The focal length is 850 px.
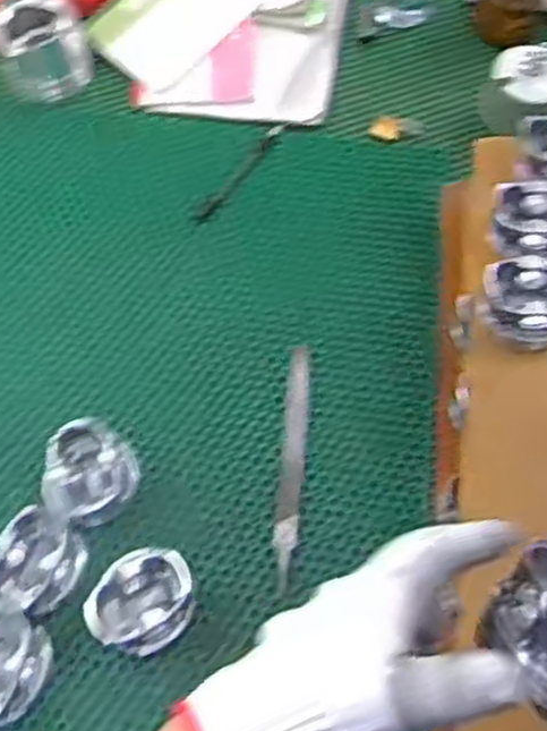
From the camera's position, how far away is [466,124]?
94.0 centimetres

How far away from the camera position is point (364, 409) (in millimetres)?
829

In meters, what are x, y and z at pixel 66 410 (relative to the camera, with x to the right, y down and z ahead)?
(-0.202, 0.043, 0.855)

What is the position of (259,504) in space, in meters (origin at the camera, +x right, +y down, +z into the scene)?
(-0.012, 0.125, 0.793)

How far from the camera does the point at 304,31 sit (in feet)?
3.318

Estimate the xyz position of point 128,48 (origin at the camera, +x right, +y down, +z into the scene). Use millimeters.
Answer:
(-173, -378, 996)

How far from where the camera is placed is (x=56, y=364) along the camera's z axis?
86.7 cm

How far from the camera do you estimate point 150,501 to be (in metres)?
0.801

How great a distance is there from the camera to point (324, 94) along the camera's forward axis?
96.0cm

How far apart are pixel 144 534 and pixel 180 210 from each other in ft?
1.147

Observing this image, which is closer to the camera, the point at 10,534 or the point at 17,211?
the point at 10,534

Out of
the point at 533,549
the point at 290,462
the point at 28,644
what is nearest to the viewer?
the point at 533,549

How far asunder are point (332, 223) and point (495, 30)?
0.382 m

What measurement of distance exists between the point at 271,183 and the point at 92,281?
0.222 meters

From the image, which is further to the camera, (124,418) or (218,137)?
(218,137)

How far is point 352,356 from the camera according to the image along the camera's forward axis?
2.787 ft

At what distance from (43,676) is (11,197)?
49.3 centimetres

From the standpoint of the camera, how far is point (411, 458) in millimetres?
810

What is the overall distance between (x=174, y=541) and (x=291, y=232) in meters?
0.342

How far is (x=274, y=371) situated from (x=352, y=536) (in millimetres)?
178

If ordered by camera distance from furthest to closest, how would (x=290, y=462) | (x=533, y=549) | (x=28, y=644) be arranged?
(x=290, y=462) > (x=28, y=644) > (x=533, y=549)

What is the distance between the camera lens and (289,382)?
84.4 centimetres

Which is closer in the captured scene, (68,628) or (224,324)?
(68,628)
